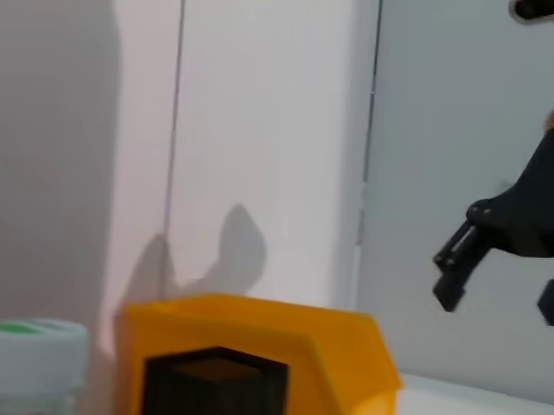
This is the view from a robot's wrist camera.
**Question:** Need depth of the surface at (200, 14) from the camera. [centimeters]
**Answer:** About 69.9 cm.

**Question:** The surface at (295, 183) vs the surface at (42, 83): is the first one farther from the camera? Yes or no?
**Answer:** Yes.

**Question:** how far away is the surface at (9, 302) from the camera in this shot
[centimeters]
**Answer:** About 54.0 cm.

**Question:** Compute the depth of the surface at (86, 125) in camera coordinates. [centimeters]
**Answer:** About 58.9 cm.

**Question:** Give the depth of the surface at (122, 383) relative to the camera. [centimeters]
**Answer:** About 64.4 cm.

**Question:** How much distance lies between the surface at (295, 183) and the surface at (8, 195), point to point, in centimeters?
**Answer:** About 39.7 cm.

